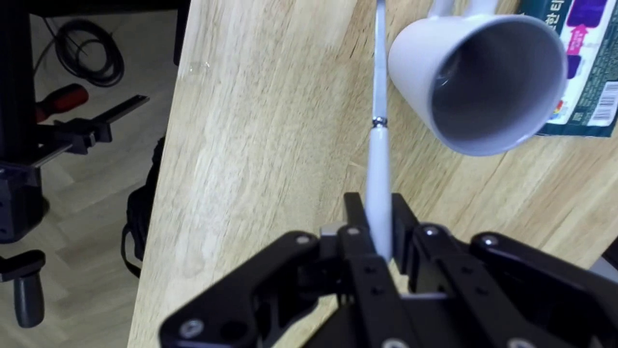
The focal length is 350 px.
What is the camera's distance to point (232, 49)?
0.331m

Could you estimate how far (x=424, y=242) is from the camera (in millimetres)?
121

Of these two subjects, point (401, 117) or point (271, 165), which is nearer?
point (401, 117)

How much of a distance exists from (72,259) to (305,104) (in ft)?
4.510

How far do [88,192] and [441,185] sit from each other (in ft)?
3.985

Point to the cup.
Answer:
[418,67]

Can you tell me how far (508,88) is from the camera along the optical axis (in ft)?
0.796

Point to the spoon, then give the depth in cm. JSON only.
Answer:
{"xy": [379, 164], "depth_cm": 16.2}

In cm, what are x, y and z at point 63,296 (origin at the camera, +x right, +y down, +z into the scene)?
(-98.2, 47.9, 141.1)

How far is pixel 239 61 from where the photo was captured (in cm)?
33.5

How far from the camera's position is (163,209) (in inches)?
16.04

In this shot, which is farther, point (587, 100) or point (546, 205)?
point (546, 205)

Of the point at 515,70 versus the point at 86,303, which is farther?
the point at 86,303

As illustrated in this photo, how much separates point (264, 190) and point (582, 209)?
0.356m

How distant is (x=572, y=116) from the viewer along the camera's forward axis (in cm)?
32.1

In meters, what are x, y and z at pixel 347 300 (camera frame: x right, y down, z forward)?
(0.010, 0.036, 0.101)

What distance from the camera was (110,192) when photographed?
120.3cm

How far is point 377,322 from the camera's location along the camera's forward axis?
0.076 meters

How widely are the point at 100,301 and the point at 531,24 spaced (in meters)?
1.682
